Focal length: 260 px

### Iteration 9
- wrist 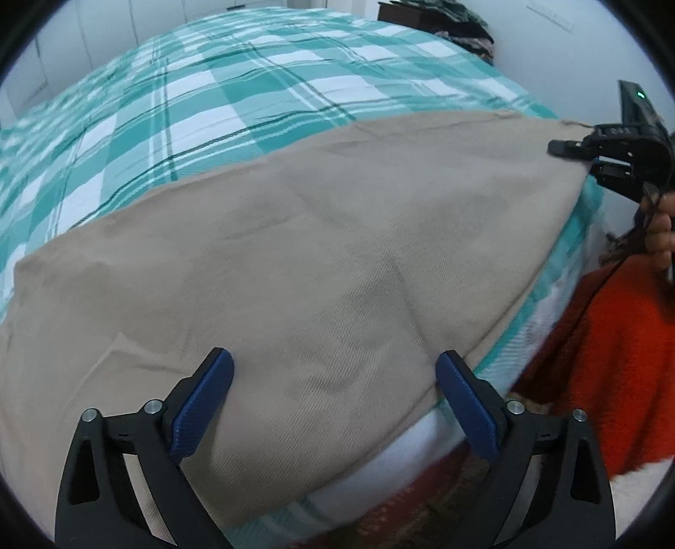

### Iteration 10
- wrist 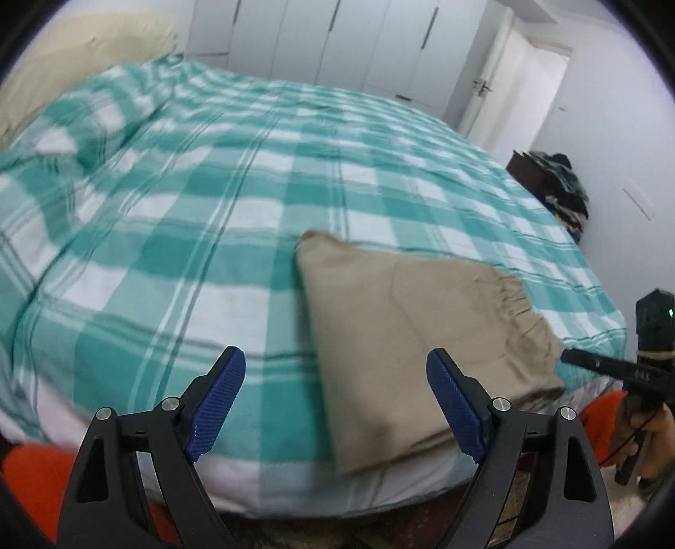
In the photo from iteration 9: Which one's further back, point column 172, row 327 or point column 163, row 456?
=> point column 172, row 327
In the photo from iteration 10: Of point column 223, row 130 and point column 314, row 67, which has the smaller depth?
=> point column 223, row 130
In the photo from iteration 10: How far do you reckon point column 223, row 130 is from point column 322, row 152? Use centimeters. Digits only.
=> 25.8
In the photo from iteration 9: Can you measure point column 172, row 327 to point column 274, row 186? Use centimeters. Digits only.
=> 10.8
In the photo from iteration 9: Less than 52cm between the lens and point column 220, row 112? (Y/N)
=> Y
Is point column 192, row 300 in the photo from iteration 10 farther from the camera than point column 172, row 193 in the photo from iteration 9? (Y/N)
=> Y
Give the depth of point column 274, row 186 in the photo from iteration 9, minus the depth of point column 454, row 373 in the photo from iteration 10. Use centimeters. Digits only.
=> 7.4
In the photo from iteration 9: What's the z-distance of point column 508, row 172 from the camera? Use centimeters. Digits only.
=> 18.5
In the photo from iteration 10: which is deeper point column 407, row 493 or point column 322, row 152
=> point column 322, row 152
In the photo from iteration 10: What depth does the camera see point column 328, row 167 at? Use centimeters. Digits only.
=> 49.2
